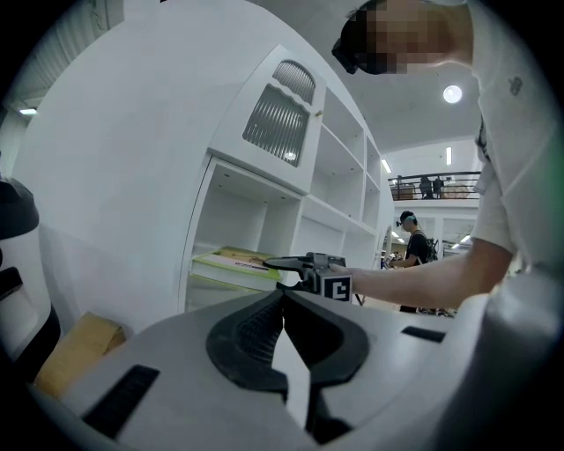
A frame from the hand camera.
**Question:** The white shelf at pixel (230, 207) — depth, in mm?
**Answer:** 514mm

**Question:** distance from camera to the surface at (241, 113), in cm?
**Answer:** 27.3cm

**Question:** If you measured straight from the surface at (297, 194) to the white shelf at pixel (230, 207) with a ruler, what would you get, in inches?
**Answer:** 11.0in

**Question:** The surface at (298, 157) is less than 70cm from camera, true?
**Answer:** Yes

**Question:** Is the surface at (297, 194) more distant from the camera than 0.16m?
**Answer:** Yes

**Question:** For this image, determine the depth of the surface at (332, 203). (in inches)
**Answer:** 31.3in

